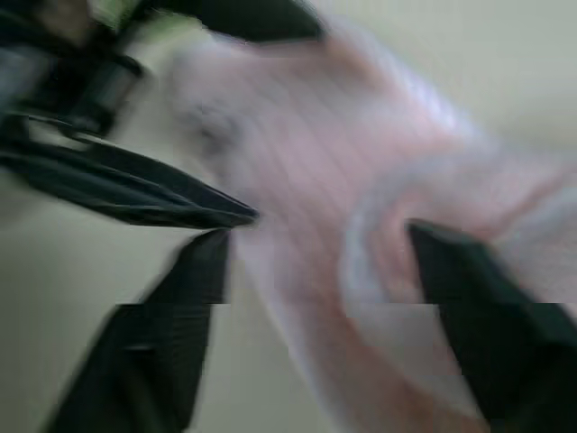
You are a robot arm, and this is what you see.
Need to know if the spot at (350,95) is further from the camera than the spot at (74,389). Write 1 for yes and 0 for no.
1
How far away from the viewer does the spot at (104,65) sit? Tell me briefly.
From the lens, the spot at (104,65) is about 4.6 inches away.
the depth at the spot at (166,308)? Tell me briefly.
The distance from the camera to the spot at (166,308) is 2.6 inches.
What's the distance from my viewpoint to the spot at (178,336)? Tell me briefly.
The distance between the lens and the spot at (178,336) is 2.7 inches.
